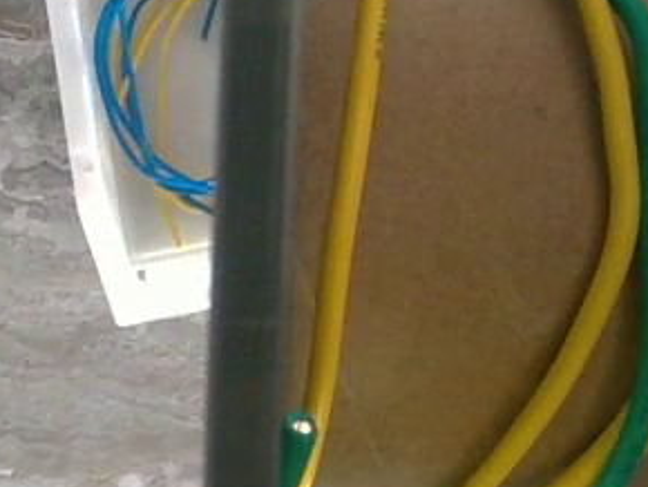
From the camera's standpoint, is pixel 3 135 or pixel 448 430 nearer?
pixel 448 430

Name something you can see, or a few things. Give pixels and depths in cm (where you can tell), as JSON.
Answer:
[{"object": "brown cardboard core", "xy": [470, 191], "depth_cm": 9.6}, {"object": "white square box", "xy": [157, 284], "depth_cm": 32.7}, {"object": "blue cable coil", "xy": [146, 68]}, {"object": "thin dark grey spool flange", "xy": [251, 34]}]

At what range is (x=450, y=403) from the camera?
100 millimetres

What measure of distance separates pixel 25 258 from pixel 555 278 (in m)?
0.304

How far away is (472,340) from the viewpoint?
0.322ft

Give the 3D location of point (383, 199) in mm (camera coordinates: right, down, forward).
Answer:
(6, -5, 94)

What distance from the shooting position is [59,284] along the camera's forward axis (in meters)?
0.362

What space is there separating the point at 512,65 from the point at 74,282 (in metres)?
0.296

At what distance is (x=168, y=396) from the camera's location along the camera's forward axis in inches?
14.37

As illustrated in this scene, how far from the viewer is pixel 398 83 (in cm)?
9.5

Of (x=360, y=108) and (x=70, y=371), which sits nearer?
(x=360, y=108)

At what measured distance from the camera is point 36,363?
14.11 inches

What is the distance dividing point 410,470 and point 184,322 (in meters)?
0.272

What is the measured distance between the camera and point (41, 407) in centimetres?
35.7

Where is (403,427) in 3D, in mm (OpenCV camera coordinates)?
(9, 21, 101)

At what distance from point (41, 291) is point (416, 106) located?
29.8cm

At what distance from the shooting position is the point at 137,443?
0.362 metres

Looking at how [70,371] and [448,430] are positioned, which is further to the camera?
[70,371]
